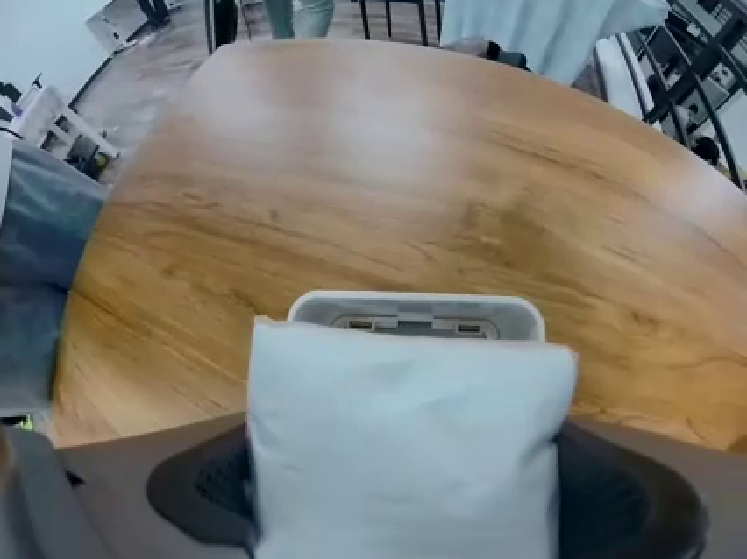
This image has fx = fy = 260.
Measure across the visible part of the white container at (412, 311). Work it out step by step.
True span ≈ 13.3 cm
Opposite edges: (292, 309), (542, 320)
Span in the image = √((542 − 292)² + (320 − 309)²) = 250 px
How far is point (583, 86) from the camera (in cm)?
128.6
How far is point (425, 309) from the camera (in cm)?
12.0
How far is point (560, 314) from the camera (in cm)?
19.6
